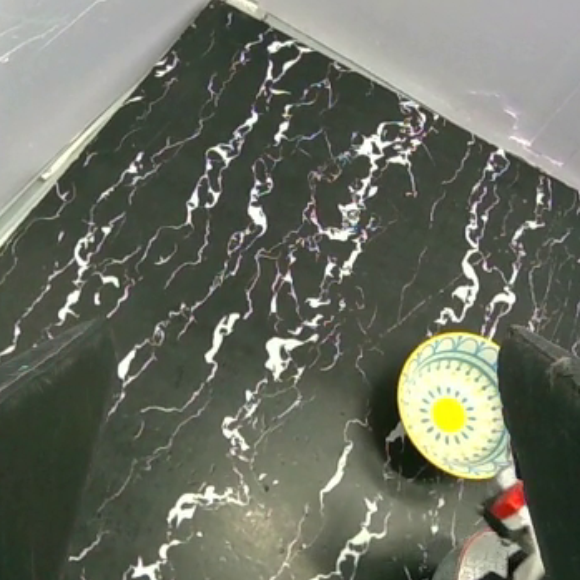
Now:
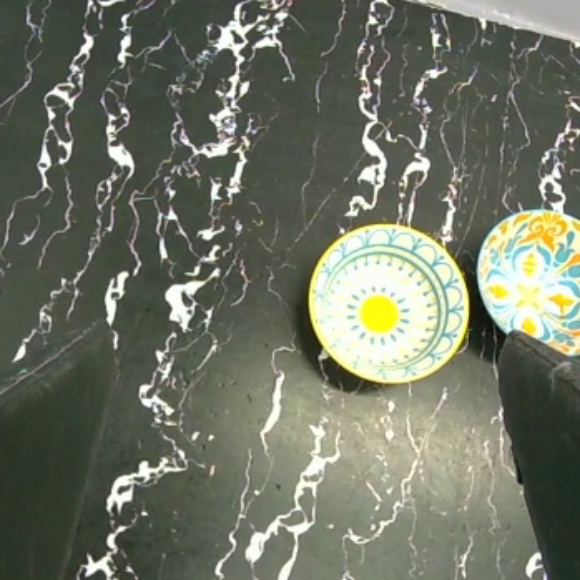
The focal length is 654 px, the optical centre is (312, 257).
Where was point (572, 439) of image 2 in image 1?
on the gripper
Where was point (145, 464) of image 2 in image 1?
[211, 489]
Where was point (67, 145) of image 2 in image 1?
[215, 194]
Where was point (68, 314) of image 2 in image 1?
[180, 336]
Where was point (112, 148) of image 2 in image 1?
[251, 208]
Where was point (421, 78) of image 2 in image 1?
[521, 226]
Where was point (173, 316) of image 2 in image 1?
[269, 364]
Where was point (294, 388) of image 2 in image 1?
[359, 459]
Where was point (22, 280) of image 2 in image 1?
[148, 294]
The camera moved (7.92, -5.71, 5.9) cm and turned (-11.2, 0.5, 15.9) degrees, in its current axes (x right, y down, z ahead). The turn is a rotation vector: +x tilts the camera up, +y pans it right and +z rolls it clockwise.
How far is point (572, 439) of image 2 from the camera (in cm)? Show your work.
In image 1: it moves with the camera, so can't triangulate
Estimated depth ~ 10.6 cm
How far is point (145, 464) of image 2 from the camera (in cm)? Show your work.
In image 1: (211, 489)
Lens distortion: small
Without the rotation = (211, 489) rotated by (11.2, -0.5, -15.9) degrees = (257, 373)
Shift in x = 257 - 145 = 112 px
Pixels from centre = 257 - 312 = -55 px
Depth = (focal length * move right - pixels from centre * move ahead) / shift = (654 * 7.92 - (-55) * 5.9) / 112 = (5179.68 - (-324.5)) / 112 = 5504.18 / 112 = 49.1 cm
